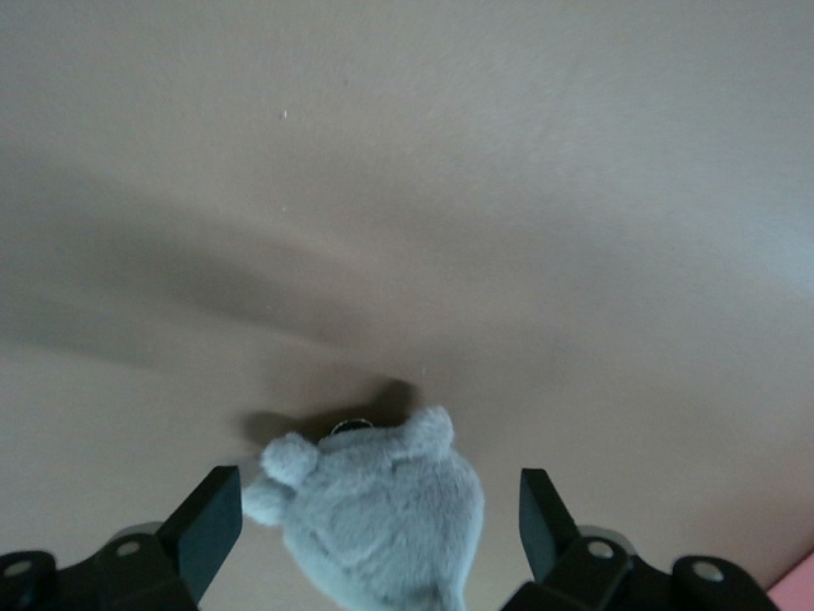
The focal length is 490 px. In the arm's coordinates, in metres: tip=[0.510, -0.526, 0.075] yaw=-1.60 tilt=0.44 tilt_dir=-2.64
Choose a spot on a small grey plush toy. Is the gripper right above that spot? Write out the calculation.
Small grey plush toy: pixel (377, 508)
Spot straight below the gripper: (349, 370)
Gap right in the picture ≈ 0.002 m
Gap up in the picture ≈ -0.036 m
Picture right, in the arm's axes = (cos(yaw), sin(yaw)) = (cos(-1.60), sin(-1.60)) = (-0.029, -1.000)
Picture up, in the arm's axes = (-sin(yaw), cos(yaw)) = (1.000, -0.029)
Move = gap right · picture right + gap up · picture up = 0.002 · (-0.029, -1.000) + (-0.036) · (1.000, -0.029) = (-0.036, -0.001) m
New position = tip + move = (0.510, -0.526) + (-0.036, -0.001) = (0.474, -0.527) m
Distance to move = √((-0.036)² + (-0.001)²) = 0.036 m
Lined up (within 0.02 m)? 0.036 ≥ 0.02, so no
